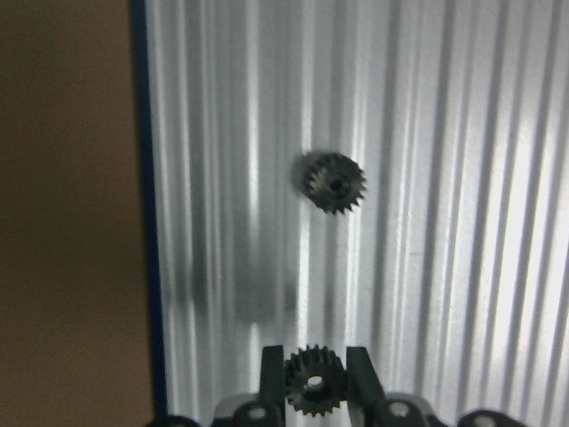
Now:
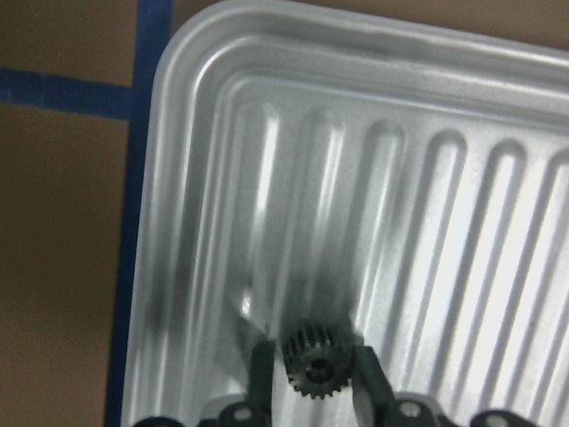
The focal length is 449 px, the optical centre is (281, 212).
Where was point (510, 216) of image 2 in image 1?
[478, 37]
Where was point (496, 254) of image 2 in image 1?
[470, 74]
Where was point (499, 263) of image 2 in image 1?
[474, 82]
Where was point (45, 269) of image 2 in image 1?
[78, 134]
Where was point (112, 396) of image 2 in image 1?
[149, 249]
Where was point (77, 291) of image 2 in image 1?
[107, 152]
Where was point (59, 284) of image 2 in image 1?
[91, 147]
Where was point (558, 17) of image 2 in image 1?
out of view
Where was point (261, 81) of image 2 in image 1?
out of view
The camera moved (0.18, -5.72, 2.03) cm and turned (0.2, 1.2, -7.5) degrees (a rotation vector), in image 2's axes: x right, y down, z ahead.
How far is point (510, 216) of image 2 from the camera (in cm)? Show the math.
Same point in image 1: (478, 37)
Lens distortion: small
With the camera's turn undone = (478, 37) rotated by (-0.2, -1.2, 7.5) degrees = (487, 67)
Parallax in y = 67 − 216 = -149 px
Pixels from centre = 67 − 212 = -145 px
Depth = (focal length × move down − pixels from centre × move ahead) ÷ parallax = (449 × (-5.72) − (-145) × 2.03) ÷ (-149) = (-2568.28 − (-294.35)) ÷ (-149) = -2273.93 ÷ (-149) = 15.3 cm
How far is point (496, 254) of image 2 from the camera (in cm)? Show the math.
Same point in image 1: (470, 74)
Lens distortion: small
With the camera's turn undone = (470, 74) rotated by (-0.2, -1.2, 7.5) degrees = (475, 102)
Parallax in y = 102 − 254 = -152 px
Pixels from centre = 102 − 212 = -110 px
Depth = (focal length × move down − pixels from centre × move ahead) ÷ parallax = (449 × (-5.72) − (-110) × 2.03) ÷ (-152) = (-2568.28 − (-223.3)) ÷ (-152) = -2344.98 ÷ (-152) = 15.4 cm
